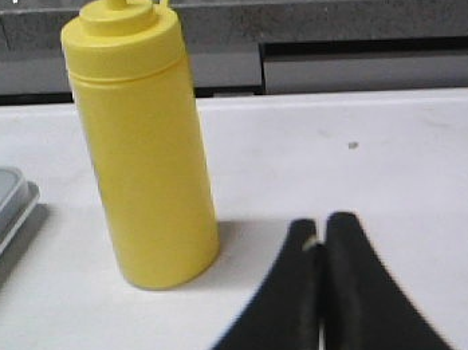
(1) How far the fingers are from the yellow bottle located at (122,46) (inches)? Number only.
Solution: 9.0
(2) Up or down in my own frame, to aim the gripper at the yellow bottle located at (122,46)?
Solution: down
